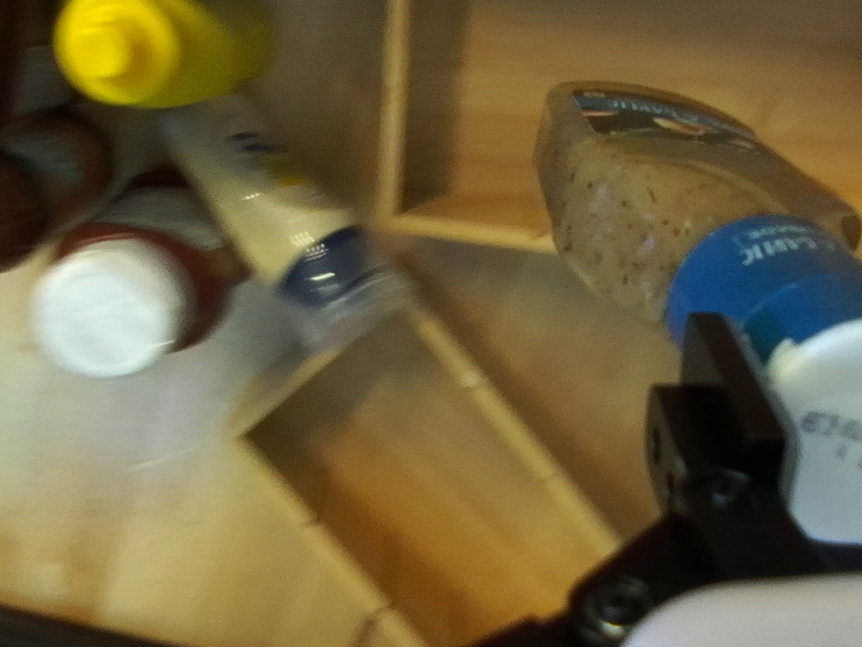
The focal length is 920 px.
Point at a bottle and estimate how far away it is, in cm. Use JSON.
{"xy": [144, 274], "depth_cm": 36.0}
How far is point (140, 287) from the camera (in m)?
0.358
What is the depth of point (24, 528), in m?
0.563
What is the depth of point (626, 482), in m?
0.578
